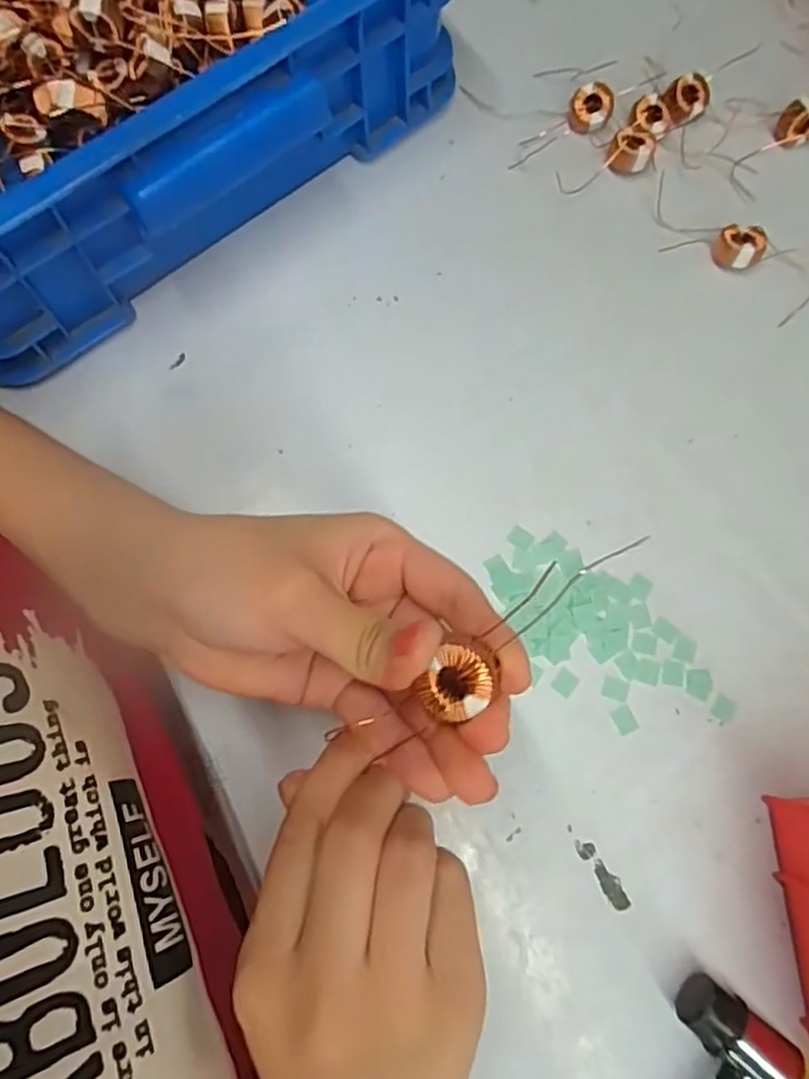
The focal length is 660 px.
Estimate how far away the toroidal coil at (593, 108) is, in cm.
38.8
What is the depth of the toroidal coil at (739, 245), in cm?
36.8
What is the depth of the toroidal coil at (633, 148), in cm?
38.1
